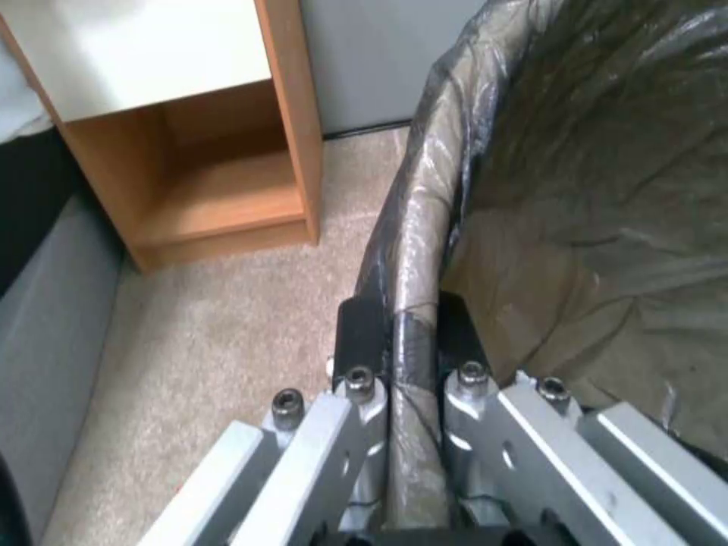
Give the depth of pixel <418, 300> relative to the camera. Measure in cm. About 10.9 centimeters.
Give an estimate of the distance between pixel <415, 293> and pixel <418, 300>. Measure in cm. About 0.2 centimeters.
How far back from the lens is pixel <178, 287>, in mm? About 809 millimeters.
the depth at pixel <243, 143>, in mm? About 970 millimeters.
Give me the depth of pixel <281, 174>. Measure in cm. About 86.8 centimeters.
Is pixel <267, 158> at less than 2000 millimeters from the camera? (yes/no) Yes.
